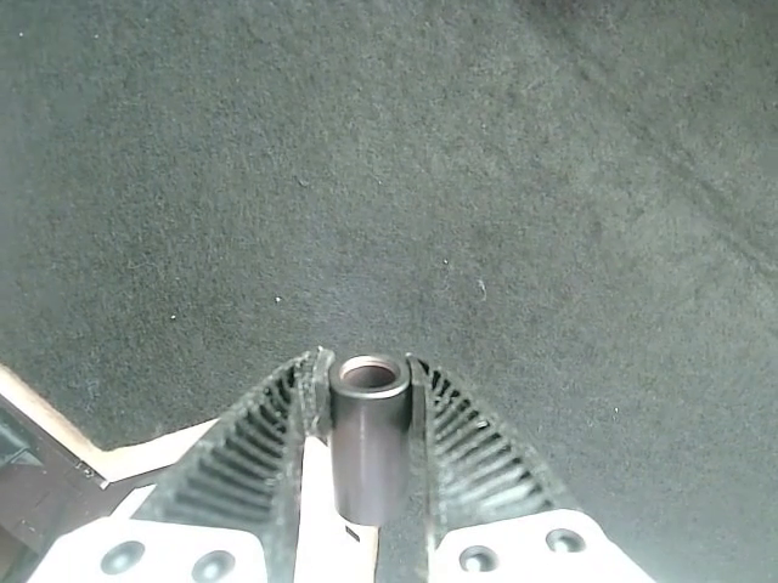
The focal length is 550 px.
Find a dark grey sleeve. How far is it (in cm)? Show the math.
Pixel: (368, 437)
Edges: (370, 356), (370, 525)
Span in pixels = 525 - 356 = 169 px
Physical span: about 4.1 cm
Distance from the camera = focal length * physical span / span in pixels = 550 * 4.1 / 169 = 13.3 cm
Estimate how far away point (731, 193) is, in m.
0.28
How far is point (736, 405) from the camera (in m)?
0.28
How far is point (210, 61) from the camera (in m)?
0.23
